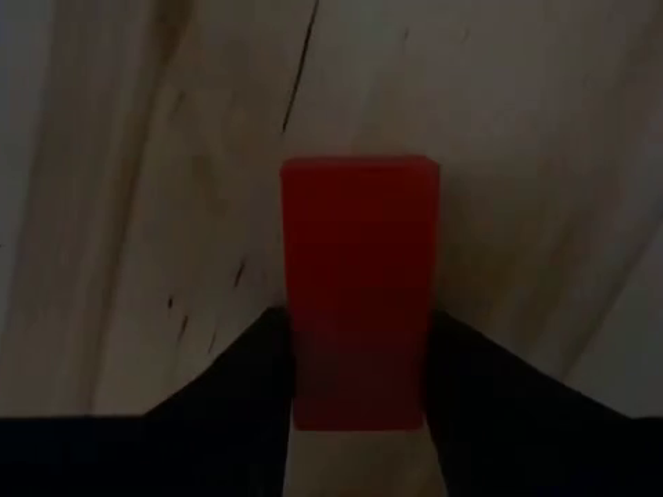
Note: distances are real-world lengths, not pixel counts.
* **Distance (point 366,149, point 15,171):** 7.2 cm.
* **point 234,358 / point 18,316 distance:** 6.1 cm.
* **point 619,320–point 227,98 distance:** 9.5 cm.
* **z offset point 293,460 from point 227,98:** 2.8 cm.
